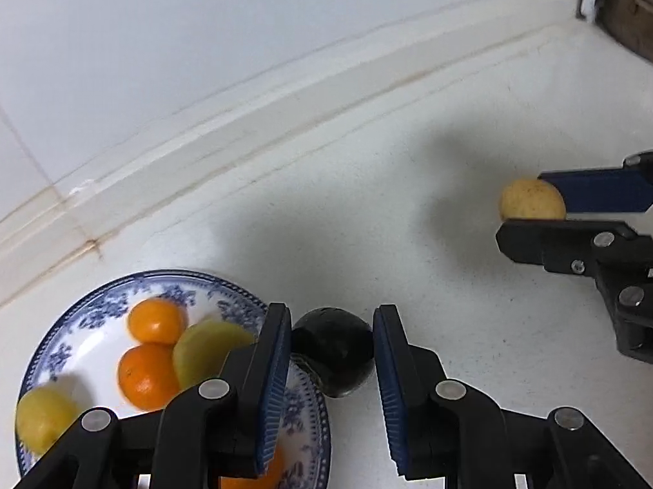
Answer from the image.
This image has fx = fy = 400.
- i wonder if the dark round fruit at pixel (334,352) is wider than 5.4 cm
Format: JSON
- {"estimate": false}
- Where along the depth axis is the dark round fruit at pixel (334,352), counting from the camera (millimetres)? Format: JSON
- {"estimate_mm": 123}
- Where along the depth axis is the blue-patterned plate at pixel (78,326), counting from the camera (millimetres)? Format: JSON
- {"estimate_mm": 234}
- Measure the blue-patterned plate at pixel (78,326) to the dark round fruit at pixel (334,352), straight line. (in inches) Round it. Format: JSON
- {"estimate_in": 8}
